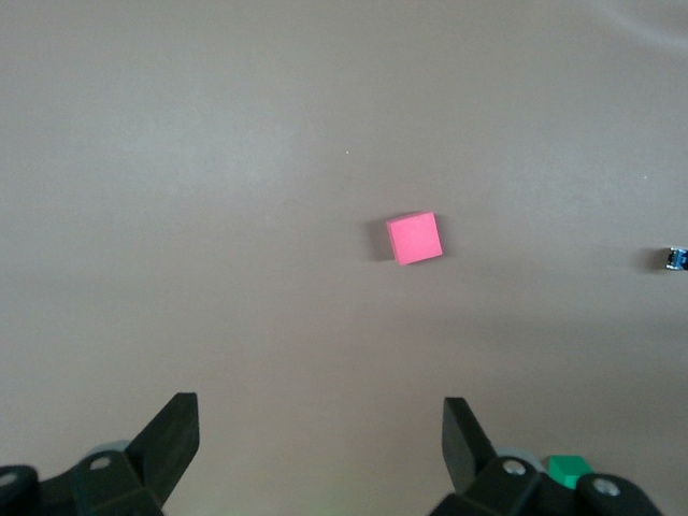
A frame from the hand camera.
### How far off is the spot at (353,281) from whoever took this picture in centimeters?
roughly 63 centimeters

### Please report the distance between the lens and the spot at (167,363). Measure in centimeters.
roughly 65 centimeters

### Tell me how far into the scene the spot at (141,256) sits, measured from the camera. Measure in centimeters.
roughly 63 centimeters

